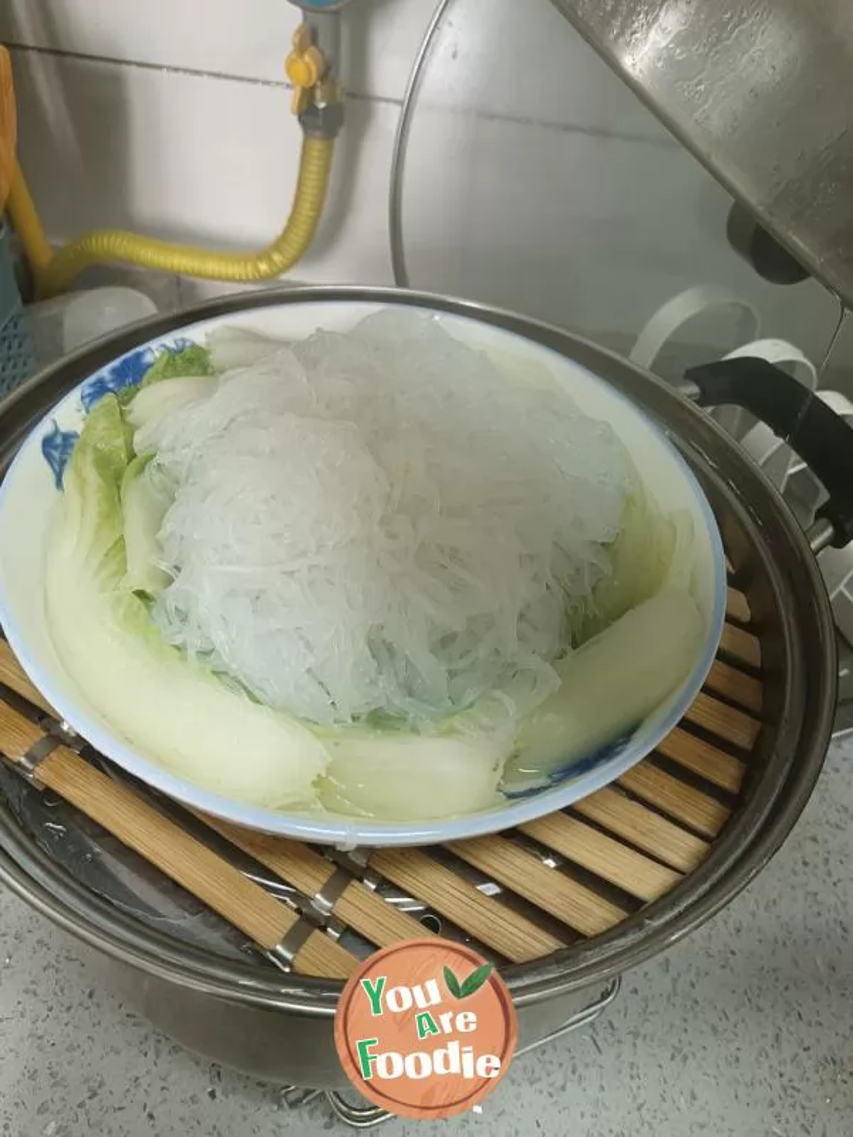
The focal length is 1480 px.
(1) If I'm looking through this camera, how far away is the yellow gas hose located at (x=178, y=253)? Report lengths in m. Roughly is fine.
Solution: 0.81 m
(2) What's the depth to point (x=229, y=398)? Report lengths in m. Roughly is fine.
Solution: 0.56 m
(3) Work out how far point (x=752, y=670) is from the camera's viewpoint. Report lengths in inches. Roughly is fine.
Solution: 22 in
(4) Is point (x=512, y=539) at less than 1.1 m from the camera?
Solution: yes
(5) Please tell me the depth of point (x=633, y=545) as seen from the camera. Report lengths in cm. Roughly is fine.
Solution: 56 cm
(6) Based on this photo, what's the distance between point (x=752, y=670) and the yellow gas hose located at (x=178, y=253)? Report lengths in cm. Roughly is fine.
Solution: 42 cm
